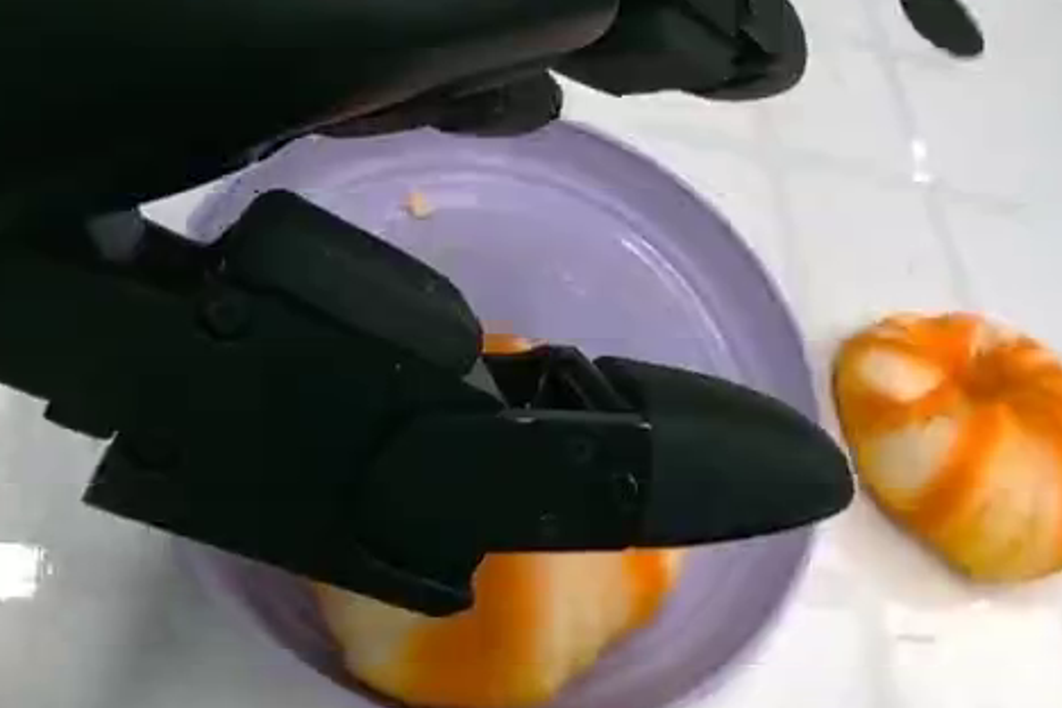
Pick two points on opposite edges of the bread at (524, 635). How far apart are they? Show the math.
Actual span ~ 7.2 cm
Endpoints: (334, 641), (633, 632)
Span in the image = sqrt((633 - 334)**2 + (641 - 632)**2) = 299 px
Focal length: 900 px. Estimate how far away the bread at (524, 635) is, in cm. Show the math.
Depth = focal length * actual span / span in the image = 900 * 7.2 / 299 = 21.7 cm
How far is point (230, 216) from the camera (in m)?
0.250
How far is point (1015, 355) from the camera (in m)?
0.335
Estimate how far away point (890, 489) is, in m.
0.299
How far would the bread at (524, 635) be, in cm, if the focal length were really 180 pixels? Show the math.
Depth = focal length * actual span / span in the image = 180 * 7.2 / 299 = 4.3 cm
